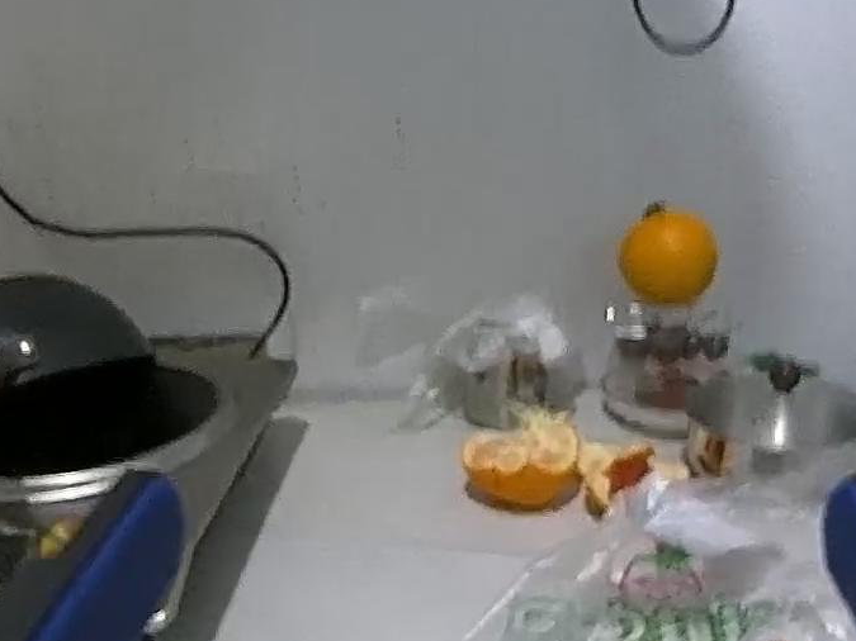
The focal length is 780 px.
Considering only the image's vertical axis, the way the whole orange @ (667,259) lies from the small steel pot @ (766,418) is up.
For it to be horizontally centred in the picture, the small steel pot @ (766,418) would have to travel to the left.
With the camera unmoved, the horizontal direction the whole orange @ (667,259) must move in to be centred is left.
